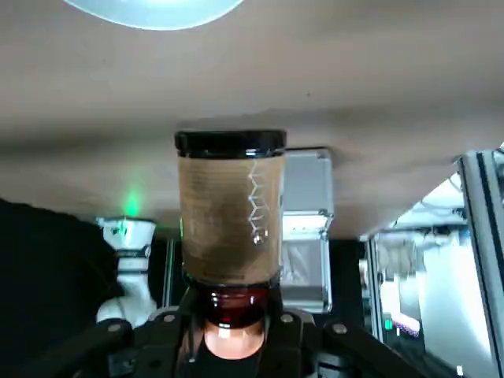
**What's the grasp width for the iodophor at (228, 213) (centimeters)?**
4 cm

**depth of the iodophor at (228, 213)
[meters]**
0.11 m

